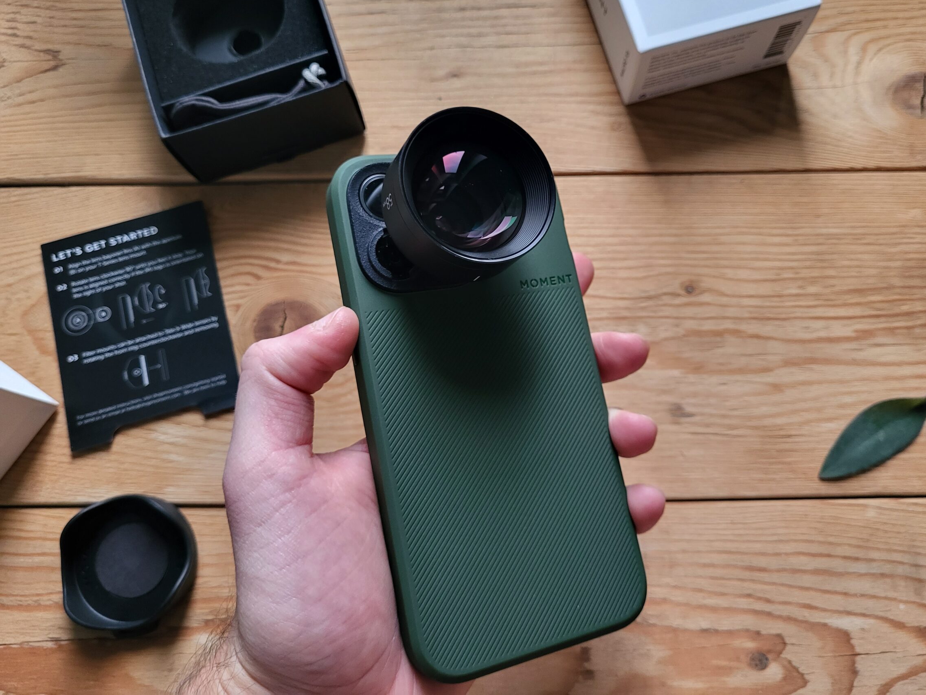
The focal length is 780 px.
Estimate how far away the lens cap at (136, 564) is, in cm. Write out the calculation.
Opposite edges: (128, 494), (128, 635)
True span: about 5.6 cm
Span in the image = 635 - 494 = 141 px
Distance from the camera = focal length * true span / span in the image = 780 * 5.6 / 141 = 31.0 cm
